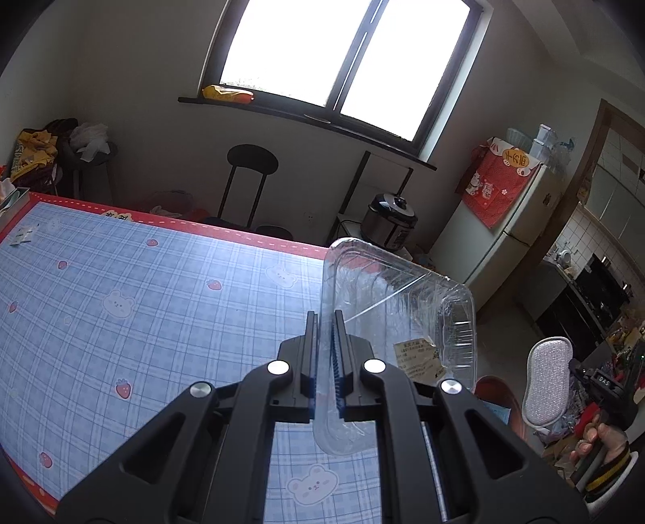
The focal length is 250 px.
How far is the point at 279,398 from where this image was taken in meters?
0.068

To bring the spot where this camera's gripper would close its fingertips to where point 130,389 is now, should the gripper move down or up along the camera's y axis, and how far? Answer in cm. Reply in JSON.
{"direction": "down", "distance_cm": 14.3}

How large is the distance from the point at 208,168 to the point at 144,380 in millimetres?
1155

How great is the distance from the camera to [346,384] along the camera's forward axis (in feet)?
0.248

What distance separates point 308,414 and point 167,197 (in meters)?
1.401

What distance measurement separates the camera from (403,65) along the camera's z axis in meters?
1.120

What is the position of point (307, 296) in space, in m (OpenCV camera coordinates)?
(-0.030, 0.076, 0.487)

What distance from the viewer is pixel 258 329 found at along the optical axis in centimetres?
39.0

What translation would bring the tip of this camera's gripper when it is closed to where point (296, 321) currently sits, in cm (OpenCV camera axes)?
(-4.6, 7.8, 29.9)

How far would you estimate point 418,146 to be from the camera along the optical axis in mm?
1522

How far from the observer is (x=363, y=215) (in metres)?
1.620

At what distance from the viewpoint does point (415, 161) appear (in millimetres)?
1423

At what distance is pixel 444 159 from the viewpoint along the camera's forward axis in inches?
57.62

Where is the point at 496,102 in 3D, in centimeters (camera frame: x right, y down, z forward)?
(123.3, -110.8, 116.6)

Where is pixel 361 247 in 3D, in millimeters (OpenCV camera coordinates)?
(28, -8, 179)

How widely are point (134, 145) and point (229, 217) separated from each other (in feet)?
2.341

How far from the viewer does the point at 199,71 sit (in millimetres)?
799

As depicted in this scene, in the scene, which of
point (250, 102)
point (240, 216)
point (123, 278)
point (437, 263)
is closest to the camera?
point (123, 278)

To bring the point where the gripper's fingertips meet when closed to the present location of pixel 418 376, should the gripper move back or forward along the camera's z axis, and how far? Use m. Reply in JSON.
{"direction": "forward", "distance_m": 0.028}

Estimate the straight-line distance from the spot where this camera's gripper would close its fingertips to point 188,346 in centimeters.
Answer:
29.2

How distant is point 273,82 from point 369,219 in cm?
92.4

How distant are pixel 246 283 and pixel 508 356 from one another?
2.386 m

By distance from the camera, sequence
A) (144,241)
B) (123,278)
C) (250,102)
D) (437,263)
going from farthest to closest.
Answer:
(437,263), (250,102), (144,241), (123,278)

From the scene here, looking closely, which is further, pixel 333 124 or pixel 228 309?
pixel 333 124

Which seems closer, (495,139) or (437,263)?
(495,139)

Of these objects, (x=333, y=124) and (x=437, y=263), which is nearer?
(x=333, y=124)

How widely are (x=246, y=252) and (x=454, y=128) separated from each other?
5.111 feet
